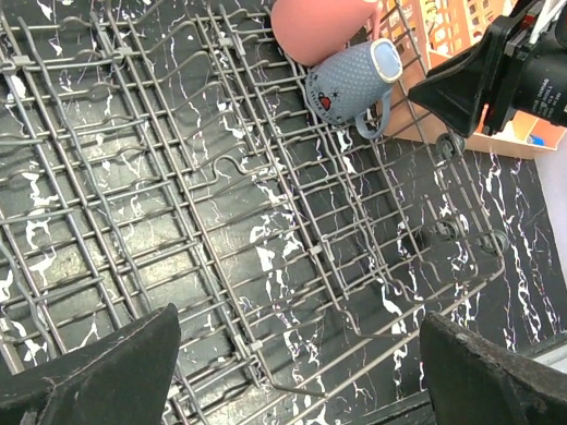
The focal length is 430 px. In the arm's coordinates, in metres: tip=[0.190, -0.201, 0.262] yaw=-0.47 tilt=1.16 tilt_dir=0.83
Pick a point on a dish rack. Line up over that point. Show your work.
Dish rack: pixel (149, 166)
Going straight down, the gripper lands at: (147, 339)
Error right in the image ~ -0.011 m
Error up in the image ~ 0.152 m
Image right, in the arm's axes = (cos(yaw), sin(yaw)) = (cos(-0.47), sin(-0.47)) = (0.892, -0.453)
Image up, in the arm's axes = (-sin(yaw), cos(yaw)) = (0.453, 0.892)
Move = error right * image right + error up * image up = -0.011 * (0.892, -0.453) + 0.152 * (0.453, 0.892) = (0.059, 0.141) m
Target = tip + move = (0.190, -0.201) + (0.059, 0.141) = (0.249, -0.060) m
Distance to move = sqrt(0.059**2 + 0.141**2) = 0.153 m
Already lined up (within 0.02 m)? 0.153 >= 0.02, so no
